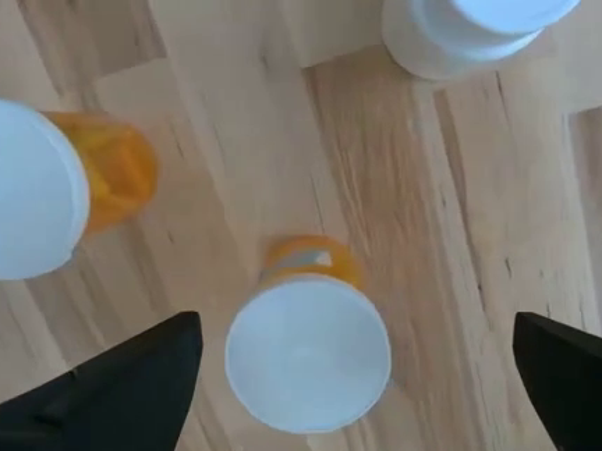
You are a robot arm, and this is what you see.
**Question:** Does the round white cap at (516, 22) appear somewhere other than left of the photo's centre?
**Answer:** Yes.

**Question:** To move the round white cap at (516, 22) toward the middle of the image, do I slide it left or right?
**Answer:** Left.

